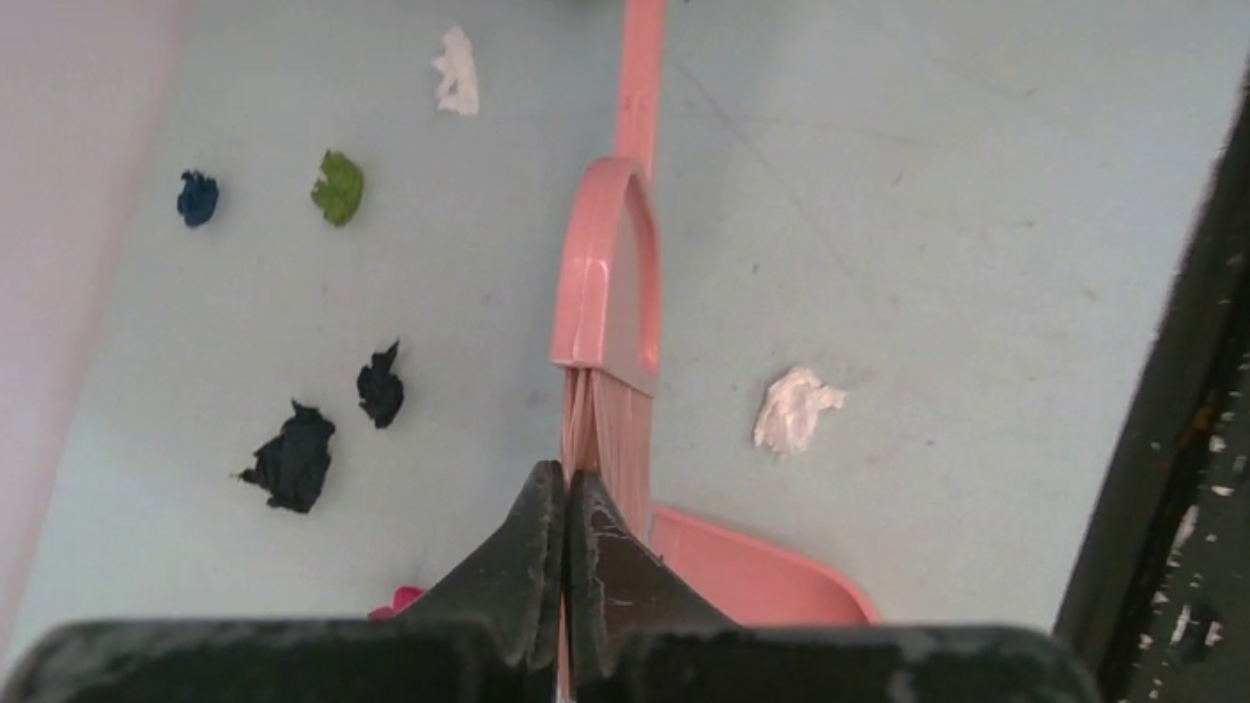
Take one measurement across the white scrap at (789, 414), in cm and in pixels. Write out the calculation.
Physical size ≈ 4.2 cm
Edges: (762, 447), (820, 380)
Apparent size = √((820 - 762)² + (447 - 380)²) = 89 px
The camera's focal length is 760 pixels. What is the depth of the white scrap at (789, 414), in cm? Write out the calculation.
Depth = focal length · physical size / apparent size = 760 · 4.2 / 89 = 35.9 cm
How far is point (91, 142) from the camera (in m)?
0.595
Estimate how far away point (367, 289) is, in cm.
50.0
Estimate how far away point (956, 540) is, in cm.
32.8
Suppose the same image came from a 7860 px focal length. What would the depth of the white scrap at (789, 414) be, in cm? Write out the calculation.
Depth = focal length · physical size / apparent size = 7860 · 4.2 / 89 = 370.9 cm
